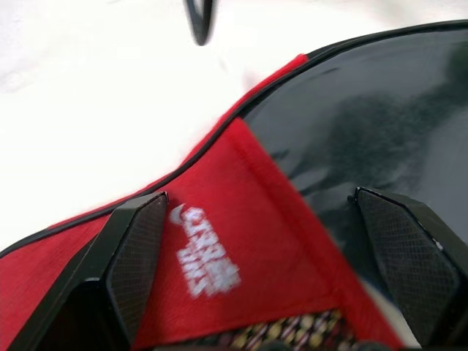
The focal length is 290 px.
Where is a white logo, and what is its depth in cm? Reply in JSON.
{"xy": [210, 272], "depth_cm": 9.0}
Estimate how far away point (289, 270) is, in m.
0.089
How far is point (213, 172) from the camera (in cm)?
11.4
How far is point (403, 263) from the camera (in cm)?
7.4
